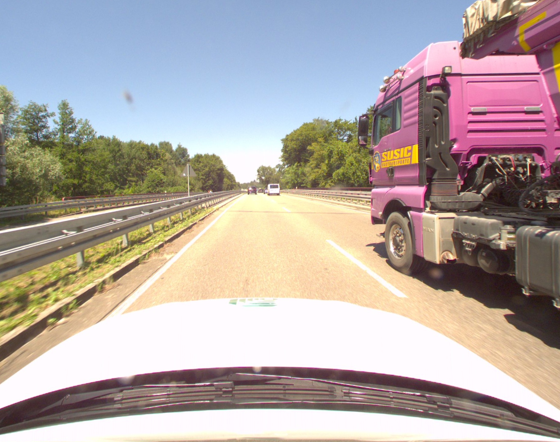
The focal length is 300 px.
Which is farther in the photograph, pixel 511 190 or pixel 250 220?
pixel 250 220

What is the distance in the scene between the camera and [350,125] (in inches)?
2194

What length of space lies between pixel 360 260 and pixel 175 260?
11.9 feet

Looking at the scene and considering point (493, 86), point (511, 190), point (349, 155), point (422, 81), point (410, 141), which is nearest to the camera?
point (493, 86)

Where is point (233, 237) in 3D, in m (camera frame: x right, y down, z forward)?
(-1.39, 0.44, 8.53)

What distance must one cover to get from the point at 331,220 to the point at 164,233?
6266 mm

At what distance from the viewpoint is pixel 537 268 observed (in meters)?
3.26

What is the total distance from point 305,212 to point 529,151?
1099cm

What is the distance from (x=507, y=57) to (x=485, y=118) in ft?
2.79

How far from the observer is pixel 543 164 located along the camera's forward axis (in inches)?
153

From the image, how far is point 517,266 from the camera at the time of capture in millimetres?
3537

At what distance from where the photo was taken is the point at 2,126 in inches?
601

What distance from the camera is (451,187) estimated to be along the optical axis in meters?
4.03

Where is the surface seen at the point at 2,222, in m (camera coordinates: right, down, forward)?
(-14.52, 0.14, 14.26)

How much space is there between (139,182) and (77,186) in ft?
101

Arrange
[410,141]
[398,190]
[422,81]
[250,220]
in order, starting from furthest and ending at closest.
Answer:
1. [250,220]
2. [398,190]
3. [410,141]
4. [422,81]

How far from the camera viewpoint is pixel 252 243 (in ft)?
25.0

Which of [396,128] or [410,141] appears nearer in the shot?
[410,141]

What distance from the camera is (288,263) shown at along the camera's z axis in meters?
5.69

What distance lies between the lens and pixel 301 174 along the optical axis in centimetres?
5805

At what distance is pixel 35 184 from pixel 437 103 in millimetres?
29275

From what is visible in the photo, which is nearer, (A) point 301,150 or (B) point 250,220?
(B) point 250,220

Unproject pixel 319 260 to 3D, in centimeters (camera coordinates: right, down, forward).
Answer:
(72, 73, 601)
